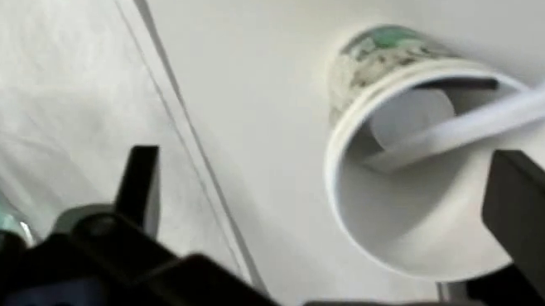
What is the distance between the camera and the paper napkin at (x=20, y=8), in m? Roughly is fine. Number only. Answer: 0.31
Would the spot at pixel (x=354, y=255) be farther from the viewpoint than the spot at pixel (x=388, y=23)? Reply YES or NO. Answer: YES
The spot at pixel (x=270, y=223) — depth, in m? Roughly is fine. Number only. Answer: 0.39
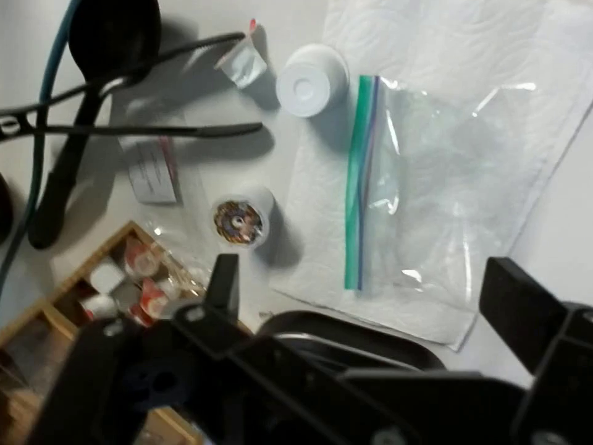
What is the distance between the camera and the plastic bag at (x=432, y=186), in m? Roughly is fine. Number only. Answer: 0.36
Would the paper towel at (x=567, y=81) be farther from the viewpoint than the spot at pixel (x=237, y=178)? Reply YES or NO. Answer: NO
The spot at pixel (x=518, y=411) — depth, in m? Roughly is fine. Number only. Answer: 0.08
